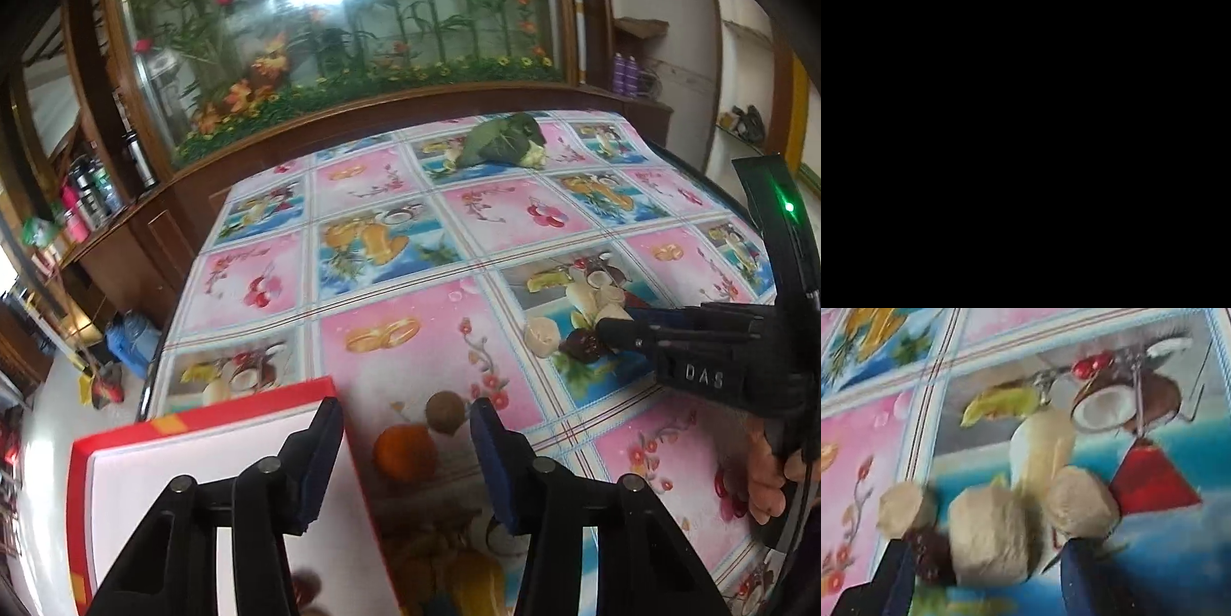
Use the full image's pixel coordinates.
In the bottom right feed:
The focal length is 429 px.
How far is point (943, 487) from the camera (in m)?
0.17
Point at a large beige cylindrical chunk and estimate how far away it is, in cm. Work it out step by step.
Location: (990, 534)
Edges: (980, 484), (997, 585)
Apparent span = √((997 - 980)² + (585 - 484)²) = 102 px
Actual span ≈ 3.2 cm
Depth = focal length · actual span / apparent span = 429 · 3.2 / 102 = 13.5 cm
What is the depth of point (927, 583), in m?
0.15
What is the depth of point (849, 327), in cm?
32.7
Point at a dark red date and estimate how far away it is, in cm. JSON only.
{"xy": [932, 552], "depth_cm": 14.8}
